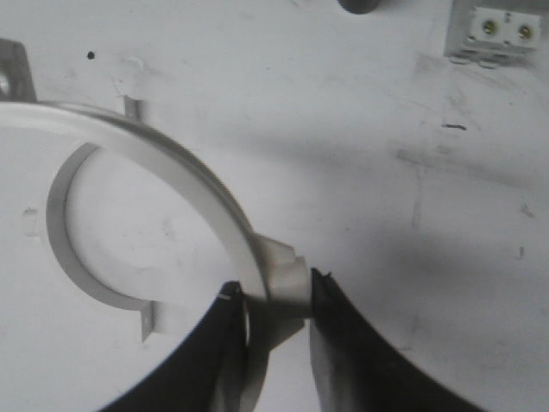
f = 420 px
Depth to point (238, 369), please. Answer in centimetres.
approximately 7.4 cm

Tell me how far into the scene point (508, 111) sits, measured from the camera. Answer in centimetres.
approximately 26.5 cm

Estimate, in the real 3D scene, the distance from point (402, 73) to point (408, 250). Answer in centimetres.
approximately 11.1 cm

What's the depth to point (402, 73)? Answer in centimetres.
approximately 26.6 cm

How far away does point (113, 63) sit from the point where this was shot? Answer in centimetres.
approximately 27.2 cm

